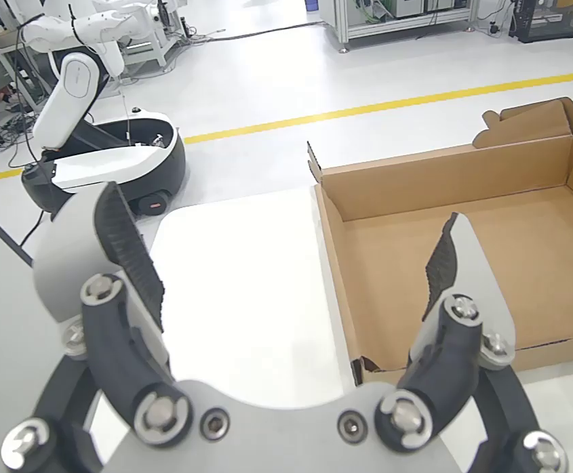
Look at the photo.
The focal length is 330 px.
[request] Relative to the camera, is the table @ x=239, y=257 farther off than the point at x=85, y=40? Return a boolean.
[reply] false
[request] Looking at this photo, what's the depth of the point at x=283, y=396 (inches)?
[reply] 11.9in or so.
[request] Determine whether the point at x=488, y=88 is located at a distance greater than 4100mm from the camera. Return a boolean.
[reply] false
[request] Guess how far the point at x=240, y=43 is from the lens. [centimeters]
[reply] The point at x=240, y=43 sits about 335.1cm away.
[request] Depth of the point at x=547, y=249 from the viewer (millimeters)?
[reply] 339mm, roughly.
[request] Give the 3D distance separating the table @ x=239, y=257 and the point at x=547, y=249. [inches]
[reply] approx 13.6in
